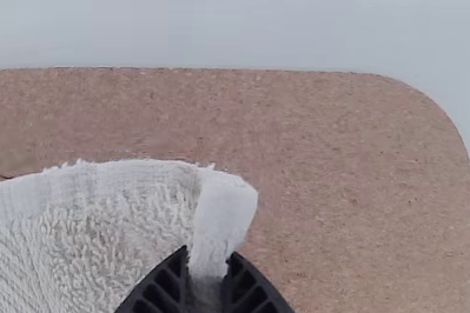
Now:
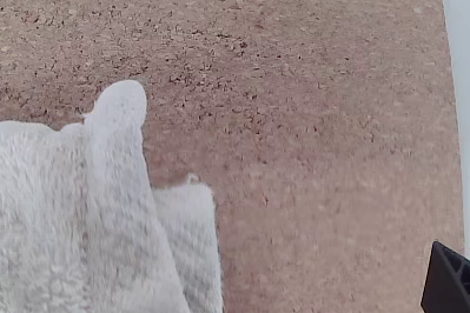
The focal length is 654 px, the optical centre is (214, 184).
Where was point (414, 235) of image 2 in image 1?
out of view
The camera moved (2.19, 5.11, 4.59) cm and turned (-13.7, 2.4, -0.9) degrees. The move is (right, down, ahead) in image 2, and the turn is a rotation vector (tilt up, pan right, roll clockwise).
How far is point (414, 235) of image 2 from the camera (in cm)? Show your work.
Same point in image 1: out of view, so can't triangulate
Estimated depth ~ 16.7 cm
